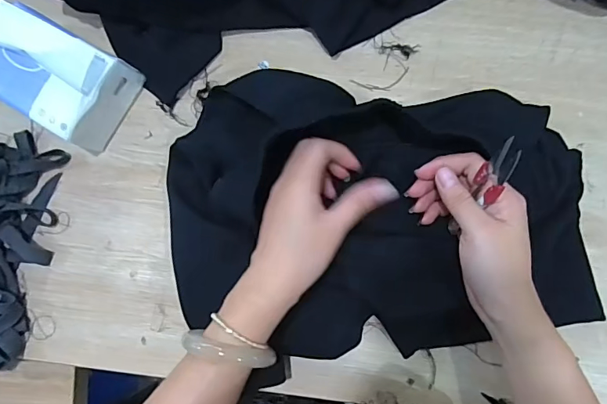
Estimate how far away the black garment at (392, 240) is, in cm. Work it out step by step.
Edge pixels: (169, 212), (580, 212)
Physical size ≈ 33.6 cm
Apparent size = 580 − 169 = 411 px
Focal length ≈ 450 px
Distance = focal length × physical size / apparent size = 450 × 33.6 / 411 = 36.8 cm
